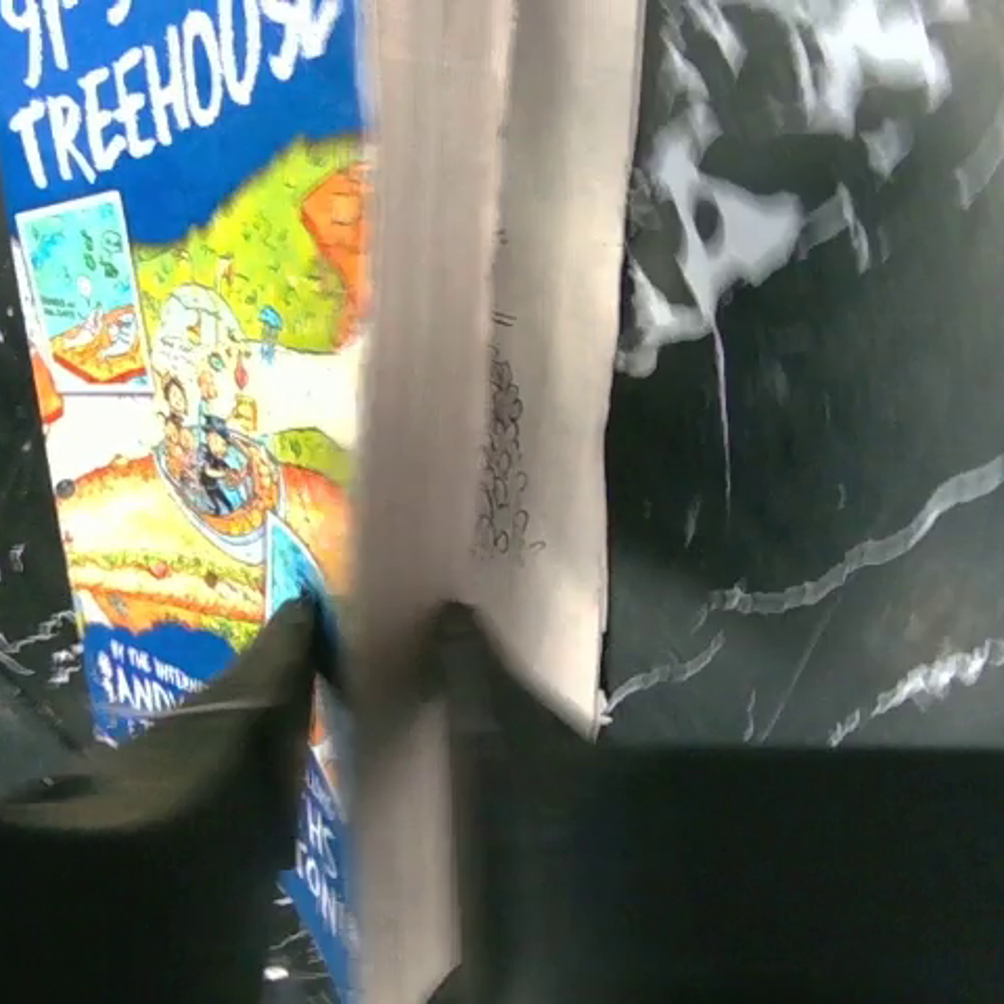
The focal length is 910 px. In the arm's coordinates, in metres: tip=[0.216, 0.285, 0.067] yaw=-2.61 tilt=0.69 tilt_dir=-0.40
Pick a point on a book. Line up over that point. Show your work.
Book: pixel (174, 105)
Spot straight below the gripper: (378, 618)
Error right in the image ≈ -0.044 m
Error up in the image ≈ 0.081 m
Image right, in the arm's axes = (cos(yaw), sin(yaw)) = (cos(-2.61), sin(-2.61)) = (-0.862, -0.507)
Image up, in the arm's axes = (-sin(yaw), cos(yaw)) = (0.507, -0.862)
Move = error right × image right + error up × image up = -0.044 × (-0.862, -0.507) + 0.081 × (0.507, -0.862) = (0.079, -0.048) m
Target = tip + move = (0.216, 0.285) + (0.079, -0.048) = (0.295, 0.237) m
Distance to move = √(0.079² + (-0.048)²) = 0.092 m
Lined up before the move (within 0.02 m)? 0.092 ≥ 0.02, so no
